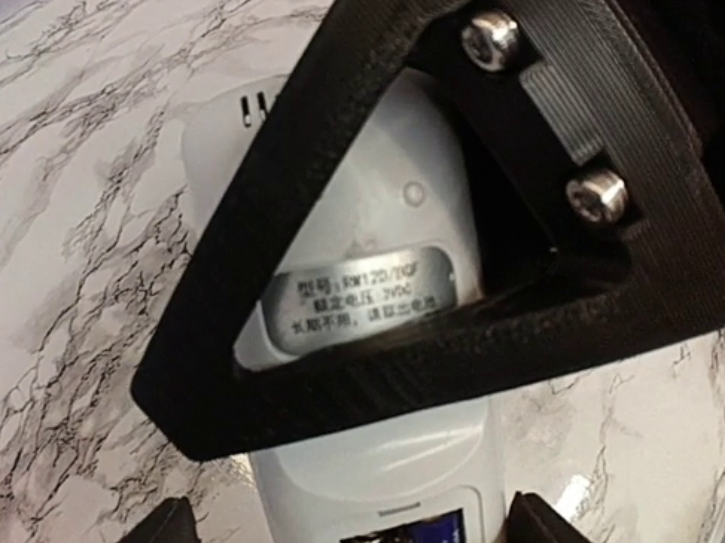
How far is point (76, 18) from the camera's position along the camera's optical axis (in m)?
0.375

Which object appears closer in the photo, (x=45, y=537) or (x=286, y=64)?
(x=45, y=537)

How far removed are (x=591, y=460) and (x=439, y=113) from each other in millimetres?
220

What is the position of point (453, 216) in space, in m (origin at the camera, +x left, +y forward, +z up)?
(-0.013, 0.070, 0.008)

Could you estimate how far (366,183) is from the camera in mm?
66

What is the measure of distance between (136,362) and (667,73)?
246 mm

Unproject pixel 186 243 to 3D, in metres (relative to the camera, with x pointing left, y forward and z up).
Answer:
(0.097, 0.266, 0.016)

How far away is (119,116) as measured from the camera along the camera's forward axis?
0.312 meters

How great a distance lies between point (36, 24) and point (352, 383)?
1.660ft

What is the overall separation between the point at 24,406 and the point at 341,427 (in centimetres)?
23.3

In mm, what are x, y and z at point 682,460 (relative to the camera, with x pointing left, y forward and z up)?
(-174, 223, -103)

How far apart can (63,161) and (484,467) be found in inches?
12.76

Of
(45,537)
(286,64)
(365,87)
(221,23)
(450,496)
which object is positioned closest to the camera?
(365,87)

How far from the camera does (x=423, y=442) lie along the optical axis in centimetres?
7.4

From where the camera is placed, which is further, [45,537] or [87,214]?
[87,214]

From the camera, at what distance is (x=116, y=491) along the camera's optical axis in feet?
0.653

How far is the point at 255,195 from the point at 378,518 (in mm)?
55

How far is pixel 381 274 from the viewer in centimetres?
6.7

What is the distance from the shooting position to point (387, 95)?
6.6 cm

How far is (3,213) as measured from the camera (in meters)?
0.267

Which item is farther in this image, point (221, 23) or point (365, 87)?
point (221, 23)

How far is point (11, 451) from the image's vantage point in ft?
0.656

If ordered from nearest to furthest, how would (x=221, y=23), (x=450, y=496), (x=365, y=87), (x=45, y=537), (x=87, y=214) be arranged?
(x=365, y=87) → (x=450, y=496) → (x=45, y=537) → (x=87, y=214) → (x=221, y=23)
